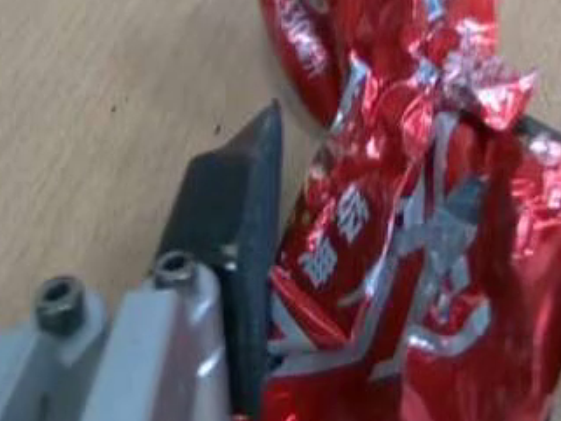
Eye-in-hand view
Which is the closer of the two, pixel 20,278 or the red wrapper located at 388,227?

The red wrapper located at 388,227

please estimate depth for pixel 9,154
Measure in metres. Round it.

Roughly 0.18 metres

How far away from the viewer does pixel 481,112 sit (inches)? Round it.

Roughly 4 inches

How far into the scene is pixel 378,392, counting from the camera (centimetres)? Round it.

Roughly 10 centimetres

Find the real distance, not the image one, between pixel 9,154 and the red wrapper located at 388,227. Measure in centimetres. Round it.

Roughly 13 centimetres

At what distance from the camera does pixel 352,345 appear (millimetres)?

Roughly 107 millimetres

